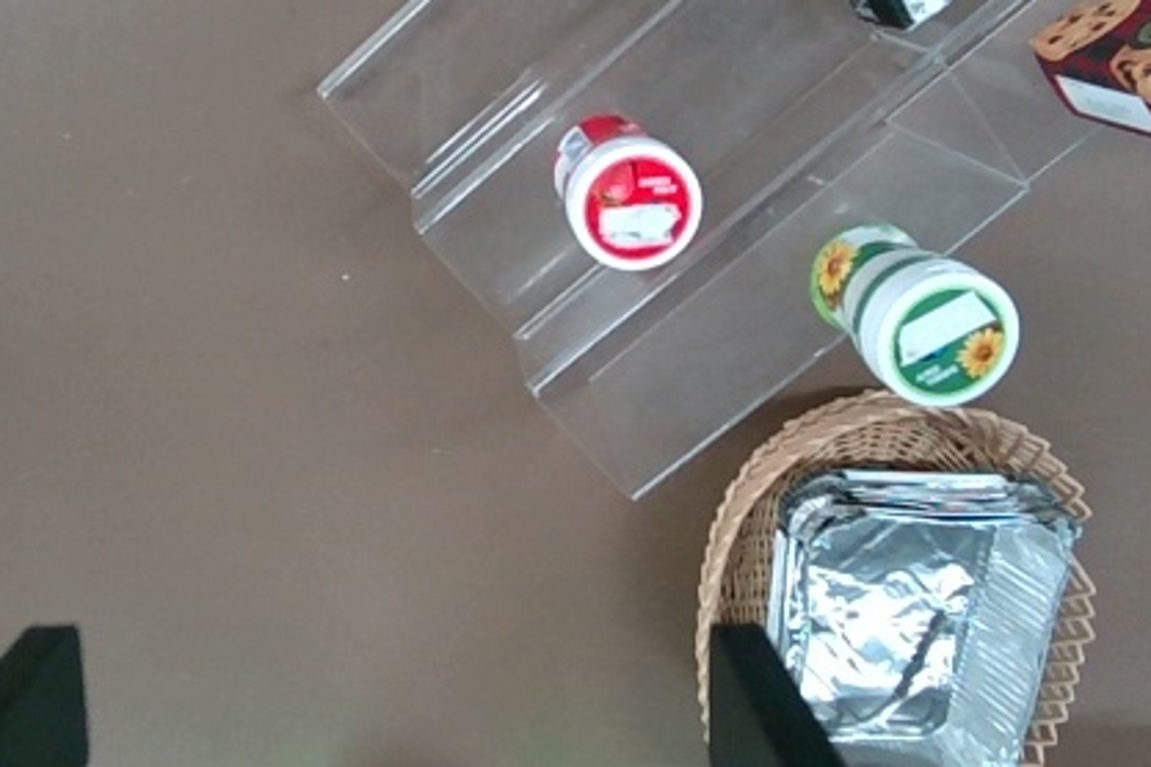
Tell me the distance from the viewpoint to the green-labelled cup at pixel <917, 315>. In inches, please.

14.9 inches

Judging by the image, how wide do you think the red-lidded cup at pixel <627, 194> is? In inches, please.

1.9 inches

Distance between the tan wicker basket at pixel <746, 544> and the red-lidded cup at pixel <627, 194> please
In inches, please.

13.5 inches

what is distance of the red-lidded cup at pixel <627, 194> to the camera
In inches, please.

15.7 inches

